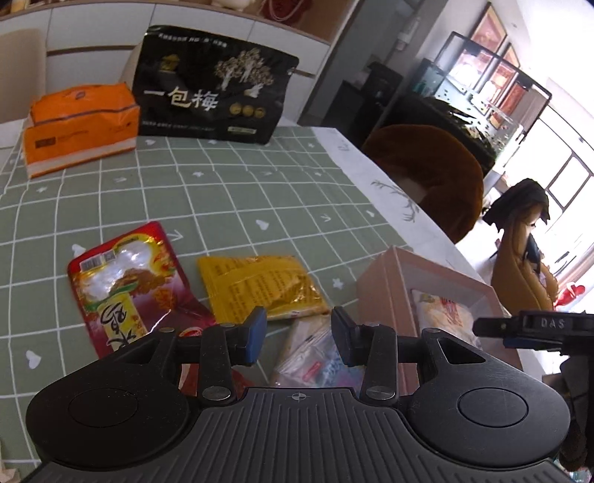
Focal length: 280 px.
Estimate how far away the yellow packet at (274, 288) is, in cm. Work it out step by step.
Physical size: about 9.1 cm
Endpoints: (206, 290), (316, 288)
Apparent size = sqrt((316 - 206)^2 + (290 - 288)^2) = 110 px
Distance = focal length * physical size / apparent size = 280 * 9.1 / 110 = 23.2 cm
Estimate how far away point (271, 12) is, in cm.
102.9
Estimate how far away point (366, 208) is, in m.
0.434
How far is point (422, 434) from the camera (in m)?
0.044
